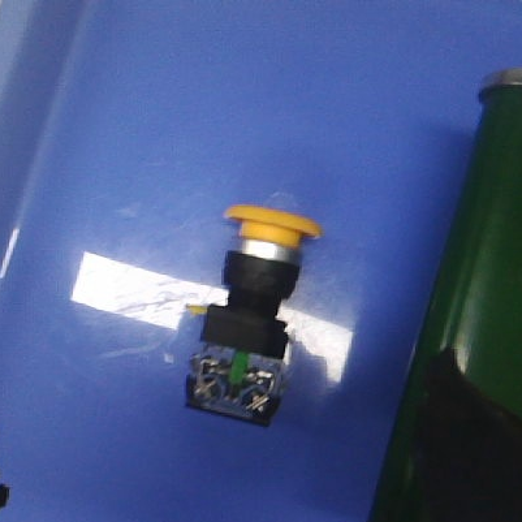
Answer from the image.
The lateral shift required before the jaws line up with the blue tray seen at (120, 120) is 1.2 inches to the left.
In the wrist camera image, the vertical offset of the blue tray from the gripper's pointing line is 1.7 inches up.
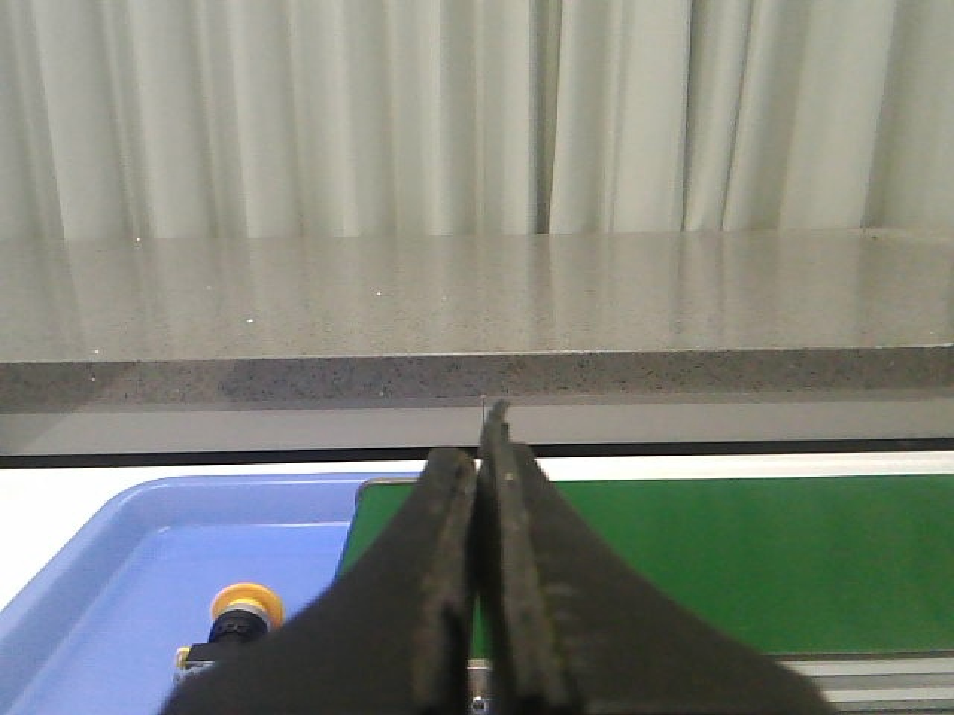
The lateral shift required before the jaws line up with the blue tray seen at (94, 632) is 8.3 inches to the left.
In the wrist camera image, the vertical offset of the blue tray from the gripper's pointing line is 9.2 inches down.
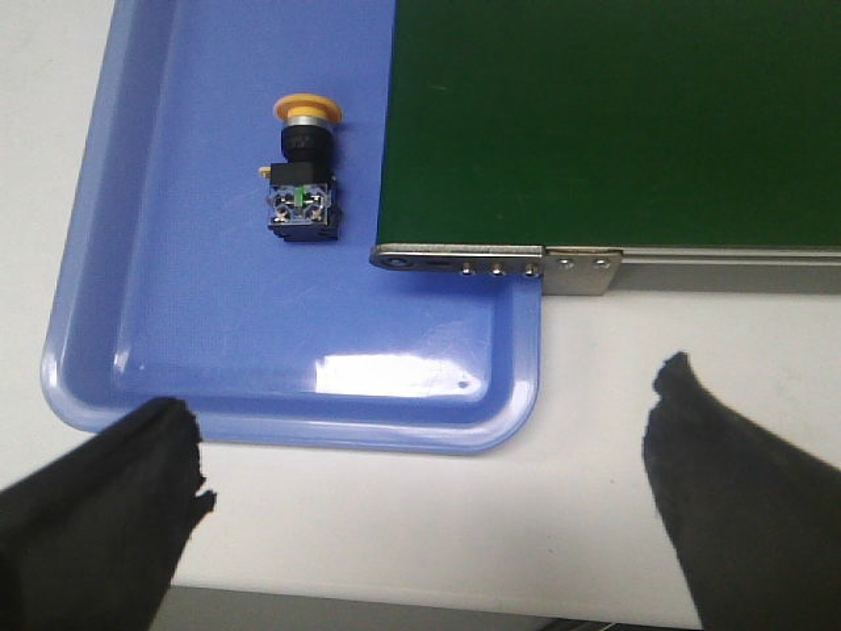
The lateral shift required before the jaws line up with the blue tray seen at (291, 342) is 2.7 inches to the left.
